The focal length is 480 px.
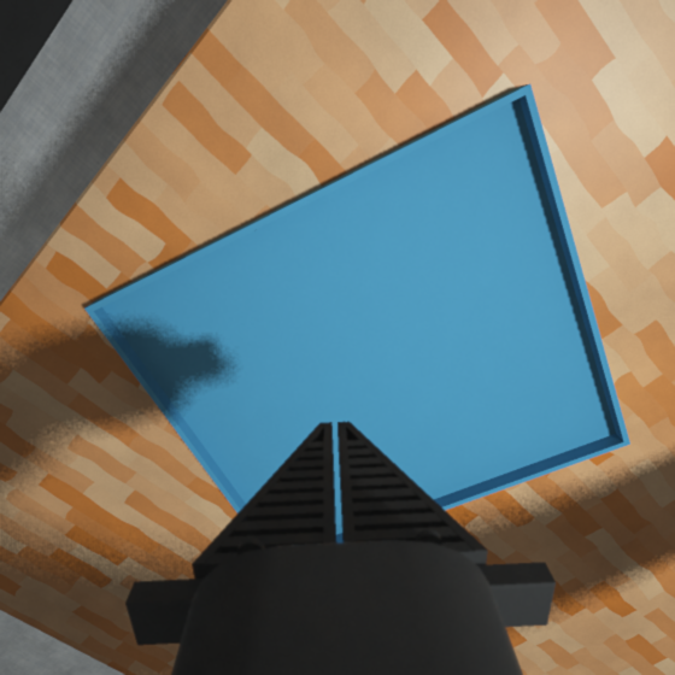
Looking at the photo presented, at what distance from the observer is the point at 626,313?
27.2 centimetres

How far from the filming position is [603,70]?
22.2cm

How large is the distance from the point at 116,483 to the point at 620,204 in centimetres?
34.7

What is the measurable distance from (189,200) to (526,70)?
17.4 cm

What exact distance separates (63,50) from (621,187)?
84.9 cm

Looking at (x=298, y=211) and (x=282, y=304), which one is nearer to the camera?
(x=298, y=211)

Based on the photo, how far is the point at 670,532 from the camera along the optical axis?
34.2 cm

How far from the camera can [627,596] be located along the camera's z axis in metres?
0.369

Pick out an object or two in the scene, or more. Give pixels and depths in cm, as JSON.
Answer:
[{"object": "tray", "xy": [387, 322], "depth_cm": 27.0}]

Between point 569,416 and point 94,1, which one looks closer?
point 569,416

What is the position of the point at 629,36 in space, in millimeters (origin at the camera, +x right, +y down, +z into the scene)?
(133, -137, 217)

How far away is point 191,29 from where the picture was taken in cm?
73.6

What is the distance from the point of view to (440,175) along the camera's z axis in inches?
9.36

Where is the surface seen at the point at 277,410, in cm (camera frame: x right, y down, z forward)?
(-3.7, 4.5, 29.4)

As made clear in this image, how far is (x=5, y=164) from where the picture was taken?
2.673ft

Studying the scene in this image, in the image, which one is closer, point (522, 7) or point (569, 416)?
point (522, 7)

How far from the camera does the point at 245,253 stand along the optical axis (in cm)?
25.3

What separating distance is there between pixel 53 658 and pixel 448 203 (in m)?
1.716
